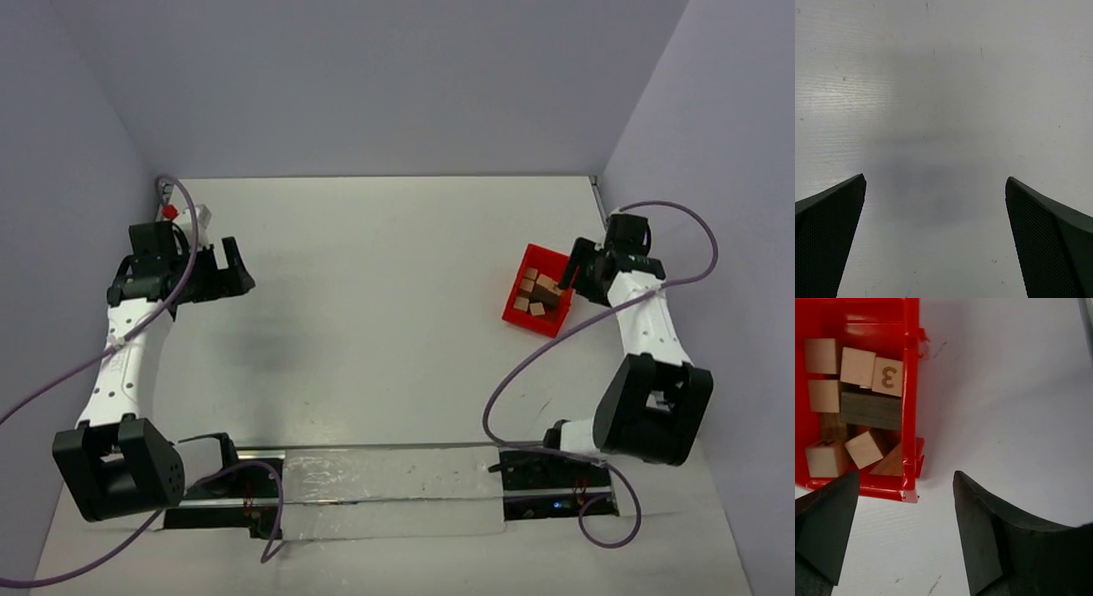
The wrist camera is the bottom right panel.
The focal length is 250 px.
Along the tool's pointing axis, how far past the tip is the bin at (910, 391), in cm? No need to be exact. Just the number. 5
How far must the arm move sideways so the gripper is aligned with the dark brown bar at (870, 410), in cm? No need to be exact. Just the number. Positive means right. -3
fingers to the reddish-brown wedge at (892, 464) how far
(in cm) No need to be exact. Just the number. 9
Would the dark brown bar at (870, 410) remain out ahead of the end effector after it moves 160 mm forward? nope
